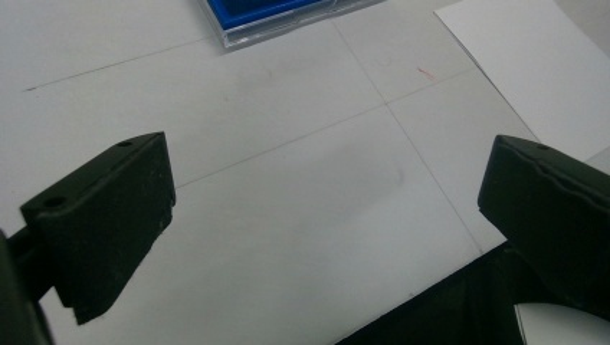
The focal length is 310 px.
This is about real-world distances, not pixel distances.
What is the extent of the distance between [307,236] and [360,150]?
6.2 cm

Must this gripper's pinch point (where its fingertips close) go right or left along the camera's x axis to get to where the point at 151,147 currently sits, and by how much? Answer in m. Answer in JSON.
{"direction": "left", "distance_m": 0.044}

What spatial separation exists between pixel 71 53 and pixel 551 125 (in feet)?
1.044

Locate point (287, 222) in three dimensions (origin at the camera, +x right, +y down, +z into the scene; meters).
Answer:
(-0.010, 0.027, 0.169)

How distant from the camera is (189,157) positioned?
0.579 feet

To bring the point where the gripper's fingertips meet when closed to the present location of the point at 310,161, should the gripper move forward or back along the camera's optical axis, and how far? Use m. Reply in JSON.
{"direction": "forward", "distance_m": 0.076}

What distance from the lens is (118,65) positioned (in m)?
0.193

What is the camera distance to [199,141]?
0.180 metres

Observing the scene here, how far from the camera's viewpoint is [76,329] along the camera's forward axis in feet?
0.461

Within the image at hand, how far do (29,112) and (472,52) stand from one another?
29.0cm

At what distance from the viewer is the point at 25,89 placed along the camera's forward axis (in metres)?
0.180

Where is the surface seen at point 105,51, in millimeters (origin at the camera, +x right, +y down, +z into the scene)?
(-126, -77, 196)

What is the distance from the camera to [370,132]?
0.195 m

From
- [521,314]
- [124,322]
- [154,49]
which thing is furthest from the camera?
[154,49]

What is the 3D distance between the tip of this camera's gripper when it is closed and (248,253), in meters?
0.079

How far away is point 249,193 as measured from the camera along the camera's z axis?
0.567 feet

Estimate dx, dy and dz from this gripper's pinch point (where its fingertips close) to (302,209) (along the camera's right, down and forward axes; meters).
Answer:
(-0.006, 0.025, 0.065)

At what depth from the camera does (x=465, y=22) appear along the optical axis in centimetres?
24.0

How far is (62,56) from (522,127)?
0.985 feet

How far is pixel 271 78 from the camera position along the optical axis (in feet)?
0.663

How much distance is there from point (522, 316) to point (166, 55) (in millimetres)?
259

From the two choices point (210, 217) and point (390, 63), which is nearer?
point (210, 217)

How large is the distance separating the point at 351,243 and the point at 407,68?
130 mm

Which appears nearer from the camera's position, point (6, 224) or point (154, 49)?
point (6, 224)

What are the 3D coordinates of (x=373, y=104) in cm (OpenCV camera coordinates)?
(4.4, -4.5, 20.3)

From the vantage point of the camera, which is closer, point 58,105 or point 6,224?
point 6,224

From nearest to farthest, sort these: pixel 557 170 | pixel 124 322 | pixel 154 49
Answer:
pixel 557 170 → pixel 124 322 → pixel 154 49
